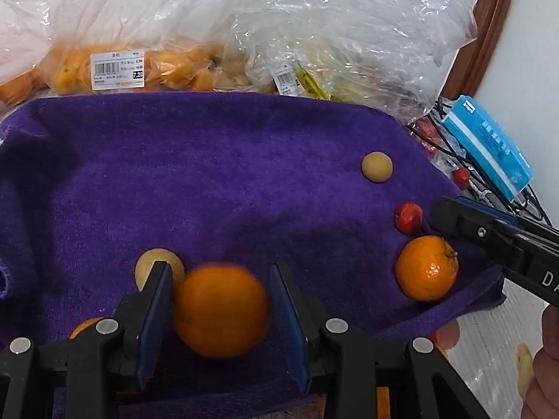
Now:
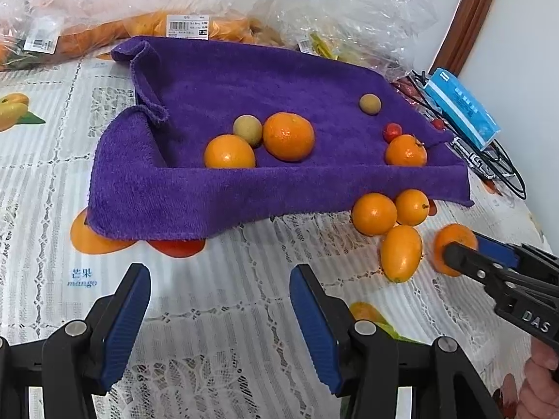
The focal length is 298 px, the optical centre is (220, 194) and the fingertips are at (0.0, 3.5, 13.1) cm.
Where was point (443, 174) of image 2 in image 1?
[474, 295]
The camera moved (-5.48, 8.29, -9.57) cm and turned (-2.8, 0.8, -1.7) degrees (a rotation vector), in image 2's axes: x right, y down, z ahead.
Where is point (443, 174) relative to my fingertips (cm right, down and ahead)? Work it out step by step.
Match in image 1: (474, 295)
Lens distortion: too large to triangulate
Depth ≈ 23.2 cm
Right of the camera ≈ 21.9 cm
Down from the camera ≈ -2.0 cm
Offset = (right, down, depth) - fingertips = (21.9, -2.0, 23.2) - (0.0, 3.5, 13.1) = (21.9, -5.5, 10.1) cm
If I closed now, would that point be between the fingertips? no
